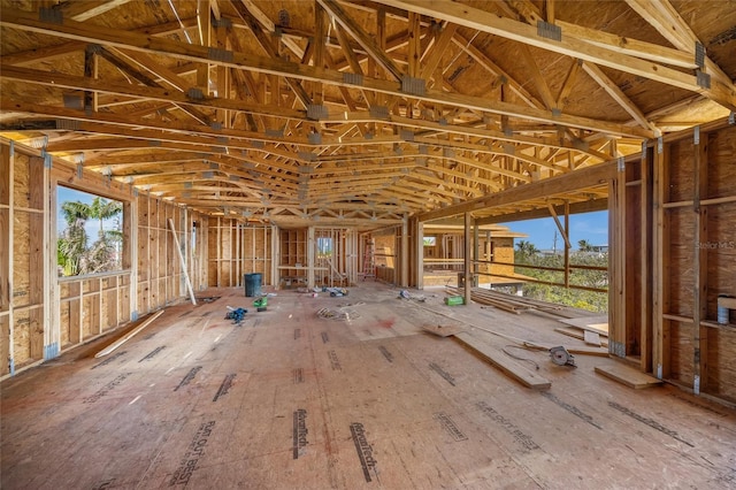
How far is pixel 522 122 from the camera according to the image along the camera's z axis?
438cm

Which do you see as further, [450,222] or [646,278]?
[450,222]

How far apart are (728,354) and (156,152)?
9.04 meters

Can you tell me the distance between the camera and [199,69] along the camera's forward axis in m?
3.17

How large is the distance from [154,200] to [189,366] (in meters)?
5.92

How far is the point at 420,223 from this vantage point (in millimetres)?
11609

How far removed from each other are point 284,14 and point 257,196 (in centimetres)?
591

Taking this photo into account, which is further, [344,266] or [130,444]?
[344,266]

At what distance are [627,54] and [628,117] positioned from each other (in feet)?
6.89

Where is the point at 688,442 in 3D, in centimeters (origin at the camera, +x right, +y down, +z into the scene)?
(287, 177, 243)

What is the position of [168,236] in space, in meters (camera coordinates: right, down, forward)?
(-6.29, -0.27, 8.55)

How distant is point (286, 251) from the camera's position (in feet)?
47.2

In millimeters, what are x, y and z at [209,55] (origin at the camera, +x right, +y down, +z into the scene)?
(-1362, -1629, 2336)

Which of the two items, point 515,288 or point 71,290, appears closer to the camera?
point 71,290

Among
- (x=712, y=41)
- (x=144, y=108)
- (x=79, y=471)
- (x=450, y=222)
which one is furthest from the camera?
(x=450, y=222)

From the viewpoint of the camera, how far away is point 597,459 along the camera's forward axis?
7.34ft

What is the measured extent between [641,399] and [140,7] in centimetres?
725

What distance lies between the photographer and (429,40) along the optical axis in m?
3.51

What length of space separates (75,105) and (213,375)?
12.0ft

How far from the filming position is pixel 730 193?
3121 mm

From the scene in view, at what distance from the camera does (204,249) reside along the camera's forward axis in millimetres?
12109

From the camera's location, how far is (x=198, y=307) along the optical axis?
819 centimetres

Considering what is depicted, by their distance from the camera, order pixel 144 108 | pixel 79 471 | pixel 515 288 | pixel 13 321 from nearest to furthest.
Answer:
pixel 79 471 → pixel 13 321 → pixel 144 108 → pixel 515 288
